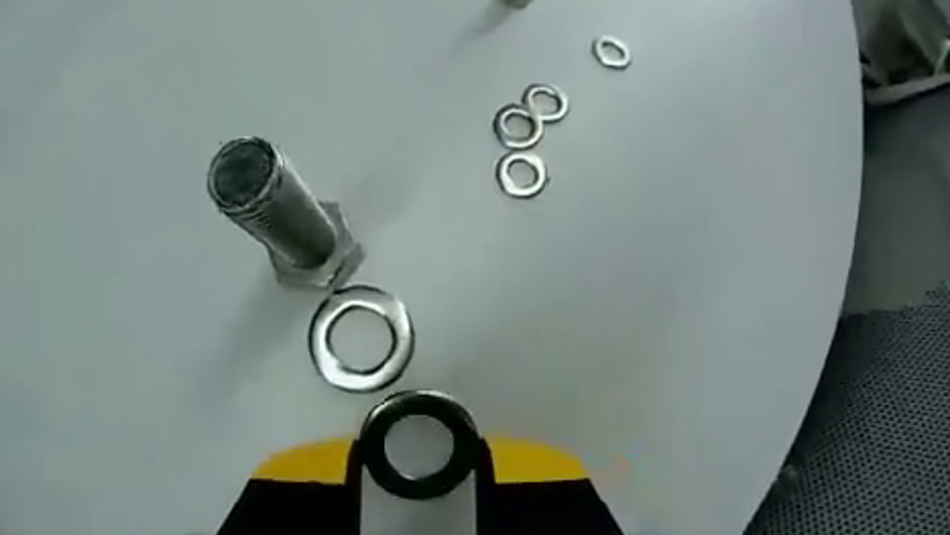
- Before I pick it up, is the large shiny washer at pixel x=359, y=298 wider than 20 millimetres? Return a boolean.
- true
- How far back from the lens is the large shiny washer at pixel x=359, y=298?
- Close to 14.8 centimetres.
